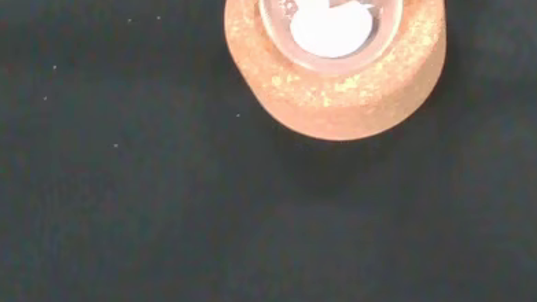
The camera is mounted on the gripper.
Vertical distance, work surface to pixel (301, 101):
25 millimetres
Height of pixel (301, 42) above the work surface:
30 millimetres
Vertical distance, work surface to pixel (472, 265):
0 millimetres
